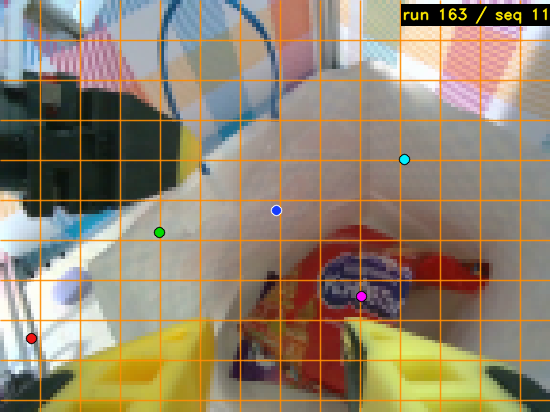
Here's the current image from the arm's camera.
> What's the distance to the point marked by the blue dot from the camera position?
The distance between the lens and the point marked by the blue dot is 36.2 centimeters.
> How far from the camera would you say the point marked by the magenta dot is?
Measured from the camera, the point marked by the magenta dot is 32.8 centimeters away.
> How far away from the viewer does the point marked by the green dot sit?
The point marked by the green dot appears at a camera distance of 26.6 centimeters.
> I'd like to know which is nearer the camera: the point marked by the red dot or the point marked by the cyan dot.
Out of the point marked by the red dot and the point marked by the cyan dot, closest to the camera is the point marked by the cyan dot.
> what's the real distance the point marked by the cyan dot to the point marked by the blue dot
The distance of the point marked by the cyan dot from the point marked by the blue dot is about 13.7 centimeters.
